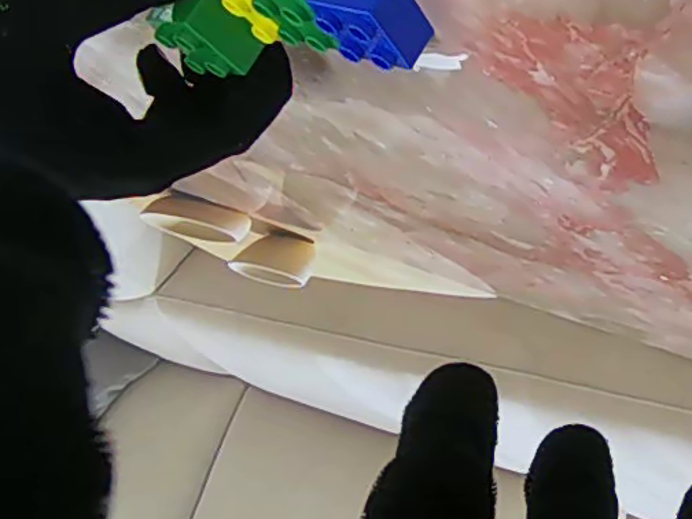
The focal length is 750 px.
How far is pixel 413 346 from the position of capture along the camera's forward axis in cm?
68.0

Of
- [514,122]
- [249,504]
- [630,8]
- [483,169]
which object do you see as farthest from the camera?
[249,504]

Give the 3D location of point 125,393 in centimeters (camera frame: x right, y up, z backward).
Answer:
(-23.3, -14.8, -89.7)

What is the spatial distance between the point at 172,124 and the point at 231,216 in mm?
509

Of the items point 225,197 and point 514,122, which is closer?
point 514,122

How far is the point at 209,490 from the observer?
2.460 ft

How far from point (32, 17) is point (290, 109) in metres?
0.16

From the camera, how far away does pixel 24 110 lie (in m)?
0.33

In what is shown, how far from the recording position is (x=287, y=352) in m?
0.76

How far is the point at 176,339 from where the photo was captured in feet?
2.87

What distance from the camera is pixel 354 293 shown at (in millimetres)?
753

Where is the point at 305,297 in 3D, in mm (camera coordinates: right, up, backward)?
(-36, -39, -796)

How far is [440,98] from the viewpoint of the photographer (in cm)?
33.2

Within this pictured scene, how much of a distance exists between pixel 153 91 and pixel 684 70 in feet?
0.80

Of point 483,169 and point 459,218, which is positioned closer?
point 483,169

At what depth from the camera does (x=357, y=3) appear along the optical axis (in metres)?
0.26

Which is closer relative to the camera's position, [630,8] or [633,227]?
[630,8]

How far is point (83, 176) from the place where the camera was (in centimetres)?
34.6

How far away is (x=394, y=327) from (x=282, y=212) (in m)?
0.15

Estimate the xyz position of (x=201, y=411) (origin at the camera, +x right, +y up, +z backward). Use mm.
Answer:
(-139, -154, -807)

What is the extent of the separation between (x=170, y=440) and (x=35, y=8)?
0.57 metres

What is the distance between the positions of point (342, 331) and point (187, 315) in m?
0.21

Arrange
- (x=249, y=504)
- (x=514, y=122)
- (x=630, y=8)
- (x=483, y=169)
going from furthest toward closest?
(x=249, y=504)
(x=483, y=169)
(x=514, y=122)
(x=630, y=8)
